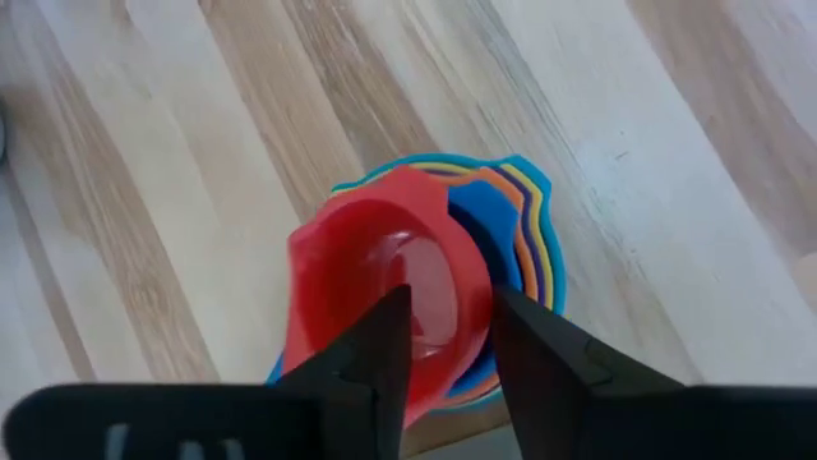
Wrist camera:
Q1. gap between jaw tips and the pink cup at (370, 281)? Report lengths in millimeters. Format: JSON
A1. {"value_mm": 34}

